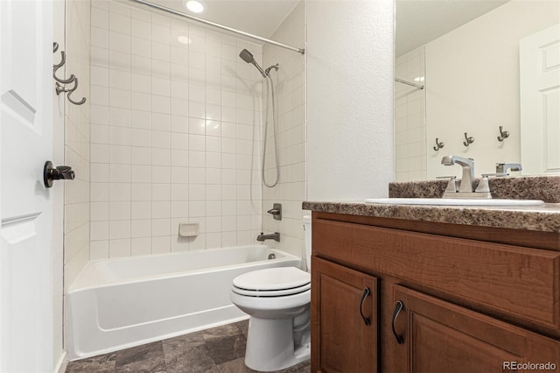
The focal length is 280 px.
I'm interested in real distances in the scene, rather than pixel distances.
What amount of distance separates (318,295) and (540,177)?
85 centimetres

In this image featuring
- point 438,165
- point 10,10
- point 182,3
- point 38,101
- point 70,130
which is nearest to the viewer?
point 10,10

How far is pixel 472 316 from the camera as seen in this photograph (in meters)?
0.59

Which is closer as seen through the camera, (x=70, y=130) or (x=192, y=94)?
(x=70, y=130)

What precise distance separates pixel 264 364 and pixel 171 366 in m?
0.48

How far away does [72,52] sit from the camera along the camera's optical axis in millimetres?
1553

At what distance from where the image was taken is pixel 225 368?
140cm

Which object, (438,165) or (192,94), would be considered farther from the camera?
(192,94)

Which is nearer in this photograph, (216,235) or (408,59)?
(408,59)

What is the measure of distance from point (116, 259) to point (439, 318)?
2221 millimetres

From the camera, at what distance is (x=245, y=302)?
4.38 feet

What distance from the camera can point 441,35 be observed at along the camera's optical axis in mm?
1250

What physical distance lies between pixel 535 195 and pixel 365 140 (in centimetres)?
80

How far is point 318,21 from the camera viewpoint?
6.41ft

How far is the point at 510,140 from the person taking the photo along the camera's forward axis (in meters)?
1.01

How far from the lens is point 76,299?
1483 millimetres

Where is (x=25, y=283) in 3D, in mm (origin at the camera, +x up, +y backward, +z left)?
(-193, -550, 509)

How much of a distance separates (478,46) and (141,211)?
2395mm

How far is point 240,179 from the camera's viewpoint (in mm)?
2699

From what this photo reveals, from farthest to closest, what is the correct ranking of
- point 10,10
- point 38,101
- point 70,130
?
point 70,130 > point 38,101 > point 10,10

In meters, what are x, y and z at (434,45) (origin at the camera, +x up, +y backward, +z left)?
(0.66, -1.28, -0.72)

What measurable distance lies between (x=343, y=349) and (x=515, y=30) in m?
1.31

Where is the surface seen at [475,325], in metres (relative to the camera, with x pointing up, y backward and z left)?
(-0.29, -0.58, -0.42)
